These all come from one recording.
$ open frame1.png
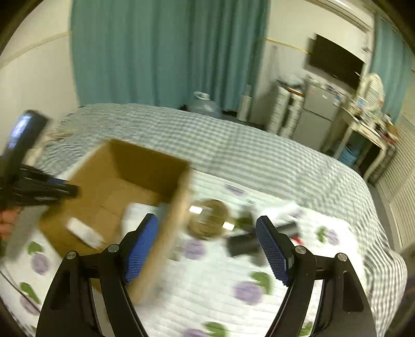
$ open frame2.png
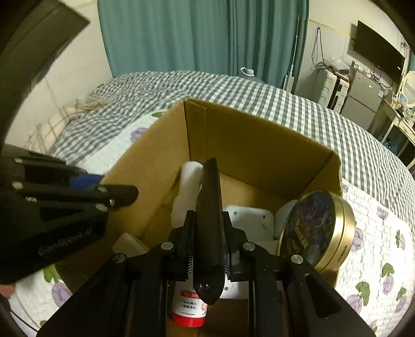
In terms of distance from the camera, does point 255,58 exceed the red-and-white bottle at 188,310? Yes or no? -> Yes.
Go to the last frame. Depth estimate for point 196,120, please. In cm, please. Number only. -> 18.9
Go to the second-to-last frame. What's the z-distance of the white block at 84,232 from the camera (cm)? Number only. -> 19.7
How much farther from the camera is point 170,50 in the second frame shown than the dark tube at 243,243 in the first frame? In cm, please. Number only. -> 72.4
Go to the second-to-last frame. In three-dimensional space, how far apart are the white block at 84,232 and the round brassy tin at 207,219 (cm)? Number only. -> 22.5
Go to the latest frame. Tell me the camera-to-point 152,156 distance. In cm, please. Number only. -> 15.6
